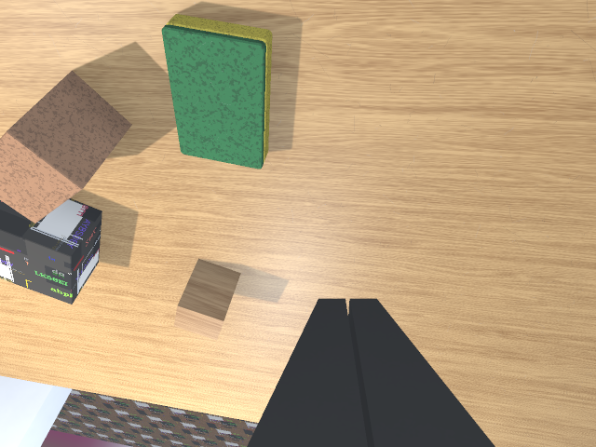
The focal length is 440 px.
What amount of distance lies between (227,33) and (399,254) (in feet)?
0.896

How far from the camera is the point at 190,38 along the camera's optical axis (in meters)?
0.300

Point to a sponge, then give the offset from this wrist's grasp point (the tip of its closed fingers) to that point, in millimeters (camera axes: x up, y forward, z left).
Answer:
(220, 88), offset (123, 217, 69)

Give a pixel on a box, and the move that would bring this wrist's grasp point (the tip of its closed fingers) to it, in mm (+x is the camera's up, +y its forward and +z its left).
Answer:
[57,147], offset (82, 229, 196)

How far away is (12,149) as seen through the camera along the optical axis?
1.065 feet

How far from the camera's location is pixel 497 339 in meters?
0.537

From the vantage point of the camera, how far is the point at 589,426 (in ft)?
2.154

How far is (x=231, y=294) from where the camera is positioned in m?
0.521

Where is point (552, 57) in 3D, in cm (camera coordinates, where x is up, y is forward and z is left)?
(10.8, 28.5, -16.5)

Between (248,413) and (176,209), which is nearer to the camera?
(176,209)

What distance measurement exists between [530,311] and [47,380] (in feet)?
3.459

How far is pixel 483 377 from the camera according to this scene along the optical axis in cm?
61.3

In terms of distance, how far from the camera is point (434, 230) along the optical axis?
42.2 cm

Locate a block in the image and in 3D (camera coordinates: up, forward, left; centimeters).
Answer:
(206, 299), at (-8.7, 50.8, 10.6)

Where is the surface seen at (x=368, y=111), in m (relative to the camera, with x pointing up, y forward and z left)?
(0.087, 0.342, -0.054)

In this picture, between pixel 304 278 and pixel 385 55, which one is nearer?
pixel 385 55

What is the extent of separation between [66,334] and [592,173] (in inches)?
32.96

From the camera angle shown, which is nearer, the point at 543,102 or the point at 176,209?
the point at 543,102

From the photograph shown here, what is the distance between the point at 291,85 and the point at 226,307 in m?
0.276

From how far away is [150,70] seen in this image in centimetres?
35.4
